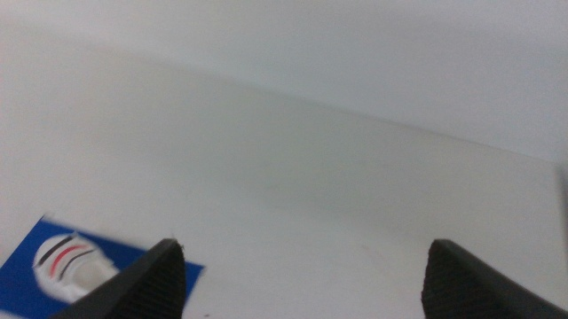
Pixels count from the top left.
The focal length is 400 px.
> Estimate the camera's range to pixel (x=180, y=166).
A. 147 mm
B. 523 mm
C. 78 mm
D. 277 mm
B.
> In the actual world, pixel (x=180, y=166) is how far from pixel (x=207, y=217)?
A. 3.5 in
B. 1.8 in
A.
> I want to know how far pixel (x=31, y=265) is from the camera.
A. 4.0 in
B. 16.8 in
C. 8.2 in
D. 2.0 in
B.
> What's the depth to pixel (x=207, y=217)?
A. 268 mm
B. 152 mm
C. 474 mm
C.
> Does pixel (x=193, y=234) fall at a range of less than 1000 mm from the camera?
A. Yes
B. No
A.
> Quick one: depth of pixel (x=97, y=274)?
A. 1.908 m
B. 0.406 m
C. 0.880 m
B.
